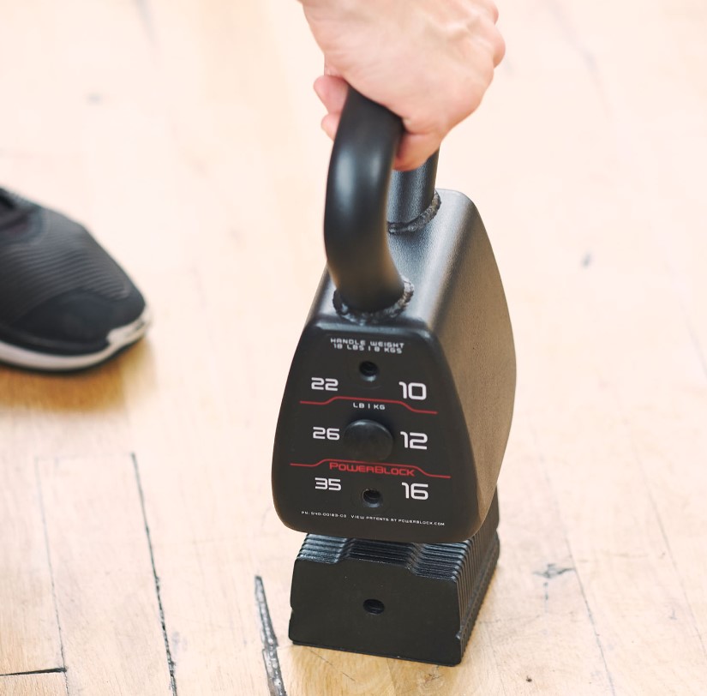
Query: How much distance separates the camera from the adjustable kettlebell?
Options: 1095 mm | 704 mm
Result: 1095 mm
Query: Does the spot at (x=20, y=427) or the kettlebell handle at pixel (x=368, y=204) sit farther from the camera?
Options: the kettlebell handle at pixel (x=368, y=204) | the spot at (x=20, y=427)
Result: the spot at (x=20, y=427)
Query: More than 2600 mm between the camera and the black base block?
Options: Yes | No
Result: No
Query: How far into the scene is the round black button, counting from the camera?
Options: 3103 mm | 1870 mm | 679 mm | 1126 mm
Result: 1126 mm
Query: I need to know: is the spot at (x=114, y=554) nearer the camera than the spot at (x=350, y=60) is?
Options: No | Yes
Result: No
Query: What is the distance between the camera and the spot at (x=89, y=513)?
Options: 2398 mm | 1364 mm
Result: 1364 mm
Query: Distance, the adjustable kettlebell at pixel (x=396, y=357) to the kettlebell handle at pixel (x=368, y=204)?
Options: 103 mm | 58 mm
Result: 103 mm
